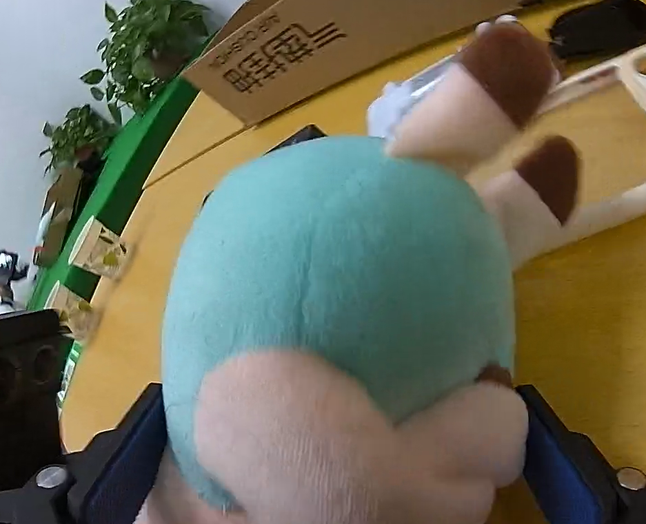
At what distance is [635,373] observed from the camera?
10.2cm

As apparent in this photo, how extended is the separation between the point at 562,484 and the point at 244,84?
1.221 ft

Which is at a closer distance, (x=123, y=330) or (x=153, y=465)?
(x=153, y=465)

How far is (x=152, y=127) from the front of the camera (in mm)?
1108

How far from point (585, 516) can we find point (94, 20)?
6.157 feet

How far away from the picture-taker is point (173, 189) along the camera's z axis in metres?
0.533

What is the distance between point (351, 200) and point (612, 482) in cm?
8.1

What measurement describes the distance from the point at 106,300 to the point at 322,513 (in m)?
0.559

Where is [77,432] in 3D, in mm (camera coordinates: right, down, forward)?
(-288, 196, 406)

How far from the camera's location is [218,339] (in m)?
0.079

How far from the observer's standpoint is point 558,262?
0.460 ft

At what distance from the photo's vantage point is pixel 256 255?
0.269 ft

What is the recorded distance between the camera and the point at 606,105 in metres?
0.150

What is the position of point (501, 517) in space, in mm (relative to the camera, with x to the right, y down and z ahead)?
(56, 82, 109)

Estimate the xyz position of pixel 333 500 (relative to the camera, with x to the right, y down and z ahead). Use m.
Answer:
(0.001, 0.040, 0.063)

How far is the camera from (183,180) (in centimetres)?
52.3

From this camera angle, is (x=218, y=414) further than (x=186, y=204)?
No

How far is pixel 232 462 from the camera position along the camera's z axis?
68 millimetres

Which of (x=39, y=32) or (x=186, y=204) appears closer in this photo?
(x=186, y=204)

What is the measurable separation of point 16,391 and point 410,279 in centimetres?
18.0

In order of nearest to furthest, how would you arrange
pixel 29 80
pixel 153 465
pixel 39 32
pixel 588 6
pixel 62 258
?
1. pixel 153 465
2. pixel 588 6
3. pixel 62 258
4. pixel 39 32
5. pixel 29 80

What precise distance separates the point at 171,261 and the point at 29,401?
0.875ft

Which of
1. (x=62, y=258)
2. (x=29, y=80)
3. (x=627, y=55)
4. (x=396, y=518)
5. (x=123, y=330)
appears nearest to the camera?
(x=396, y=518)
